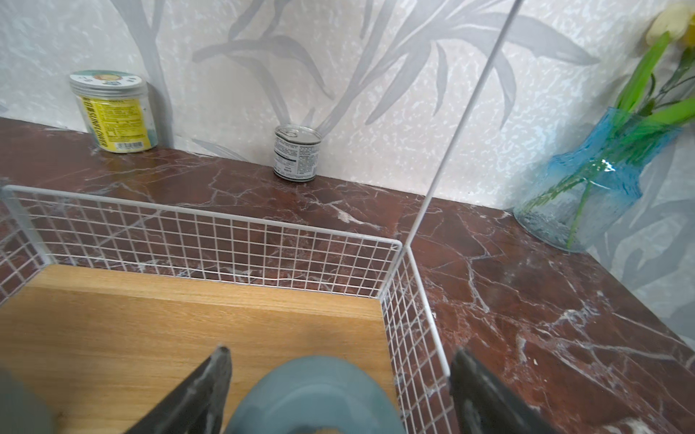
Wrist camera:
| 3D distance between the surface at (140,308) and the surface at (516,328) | 364 mm |
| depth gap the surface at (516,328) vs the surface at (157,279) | 58 mm |
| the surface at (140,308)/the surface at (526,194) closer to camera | the surface at (140,308) |
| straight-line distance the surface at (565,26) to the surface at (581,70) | 75 mm |
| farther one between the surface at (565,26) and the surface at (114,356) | the surface at (565,26) |
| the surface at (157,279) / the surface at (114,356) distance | 61 mm |
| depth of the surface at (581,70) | 387 mm |
